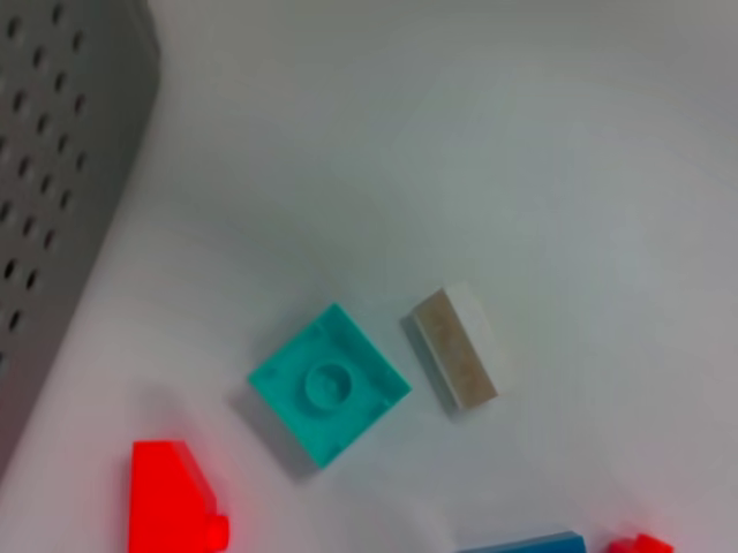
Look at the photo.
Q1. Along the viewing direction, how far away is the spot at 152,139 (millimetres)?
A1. 209 millimetres

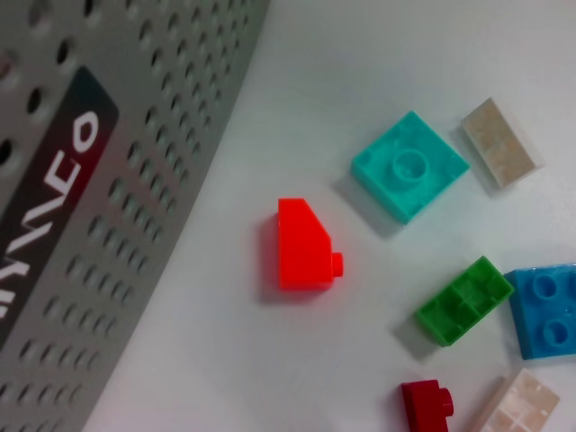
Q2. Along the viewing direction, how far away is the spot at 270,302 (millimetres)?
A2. 202 millimetres

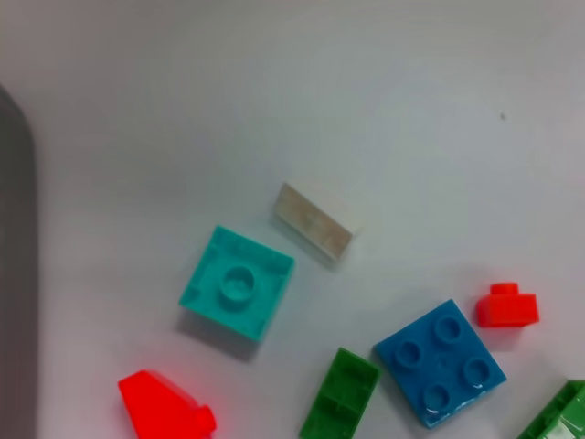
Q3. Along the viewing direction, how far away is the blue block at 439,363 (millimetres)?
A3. 184 millimetres

